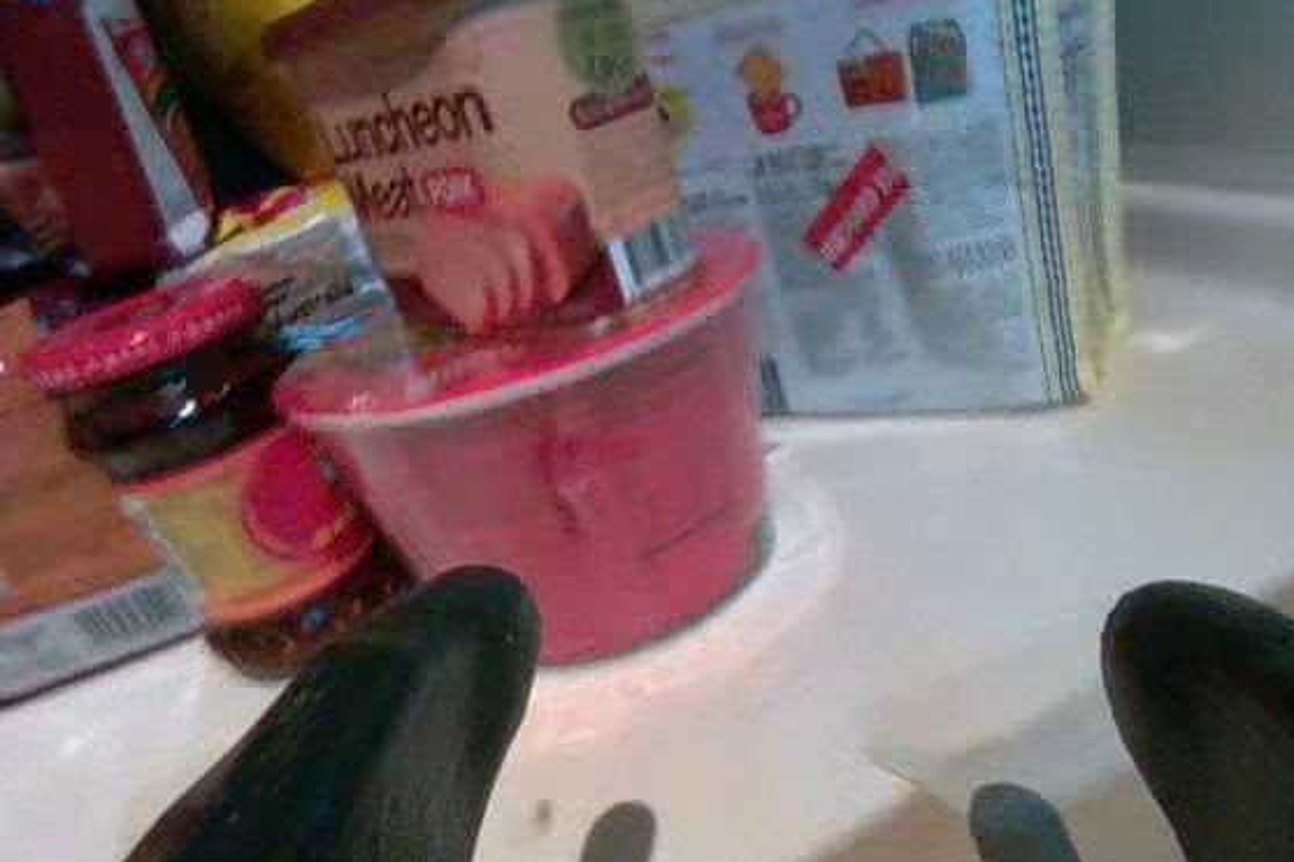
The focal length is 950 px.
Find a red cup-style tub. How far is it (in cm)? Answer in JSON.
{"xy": [586, 463], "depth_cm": 22.2}
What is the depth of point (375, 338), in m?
0.26
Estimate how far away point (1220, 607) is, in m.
0.09
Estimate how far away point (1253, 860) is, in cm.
7.8
